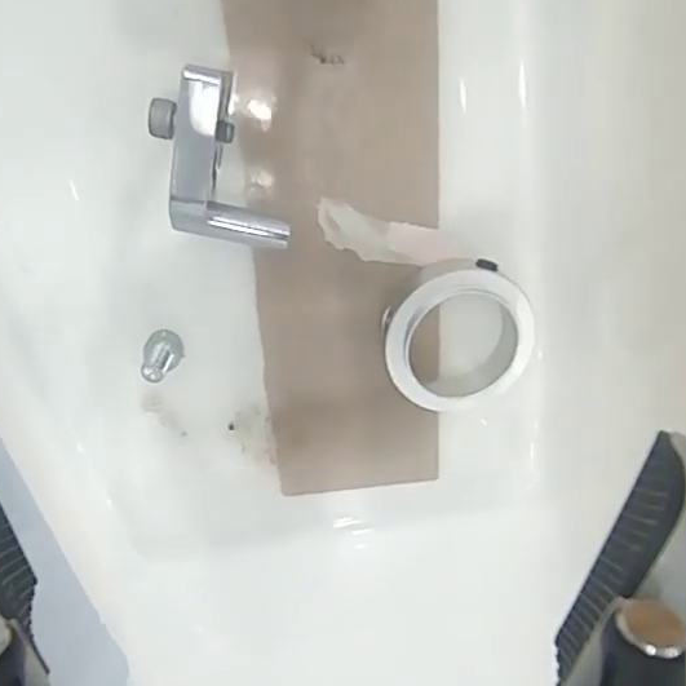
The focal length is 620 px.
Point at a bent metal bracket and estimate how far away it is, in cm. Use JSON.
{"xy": [206, 166], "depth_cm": 16.3}
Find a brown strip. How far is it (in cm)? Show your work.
Pixel: (336, 43)
Edge pixels: (238, 141), (439, 134)
Apparent span = √((439 − 238)² + (141 − 134)²) = 201 px
Actual span ≈ 5.9 cm
Distance = focal length × actual span / apparent span = 620 × 5.9 / 201 = 18.2 cm
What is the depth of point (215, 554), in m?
0.257
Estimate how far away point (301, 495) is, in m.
0.244
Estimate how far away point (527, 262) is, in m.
0.202
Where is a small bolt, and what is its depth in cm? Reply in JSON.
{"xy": [158, 349], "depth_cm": 20.4}
